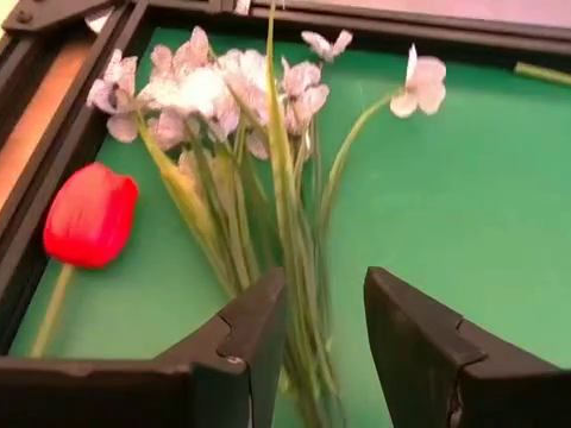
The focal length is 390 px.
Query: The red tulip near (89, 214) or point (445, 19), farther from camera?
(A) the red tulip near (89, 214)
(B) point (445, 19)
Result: (B) point (445, 19)
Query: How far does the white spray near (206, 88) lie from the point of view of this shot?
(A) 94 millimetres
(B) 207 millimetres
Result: (B) 207 millimetres
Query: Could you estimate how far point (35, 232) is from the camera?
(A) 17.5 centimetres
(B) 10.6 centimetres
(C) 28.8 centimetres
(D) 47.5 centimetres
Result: (A) 17.5 centimetres
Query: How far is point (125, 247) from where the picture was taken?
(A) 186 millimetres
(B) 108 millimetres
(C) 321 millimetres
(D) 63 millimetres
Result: (A) 186 millimetres
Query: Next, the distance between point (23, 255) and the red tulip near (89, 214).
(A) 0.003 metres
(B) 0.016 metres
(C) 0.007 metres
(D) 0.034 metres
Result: (D) 0.034 metres
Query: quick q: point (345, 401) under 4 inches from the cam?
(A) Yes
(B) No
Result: (B) No
